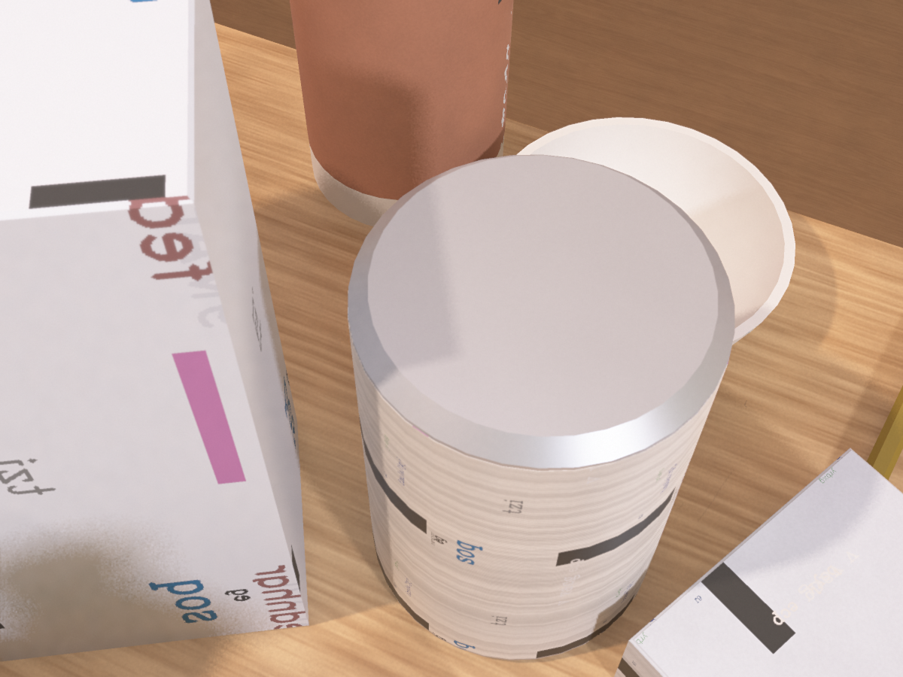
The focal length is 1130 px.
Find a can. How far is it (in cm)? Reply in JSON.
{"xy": [530, 393], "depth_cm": 20.0}
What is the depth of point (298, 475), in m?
0.30
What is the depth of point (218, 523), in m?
0.23
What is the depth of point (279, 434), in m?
0.26
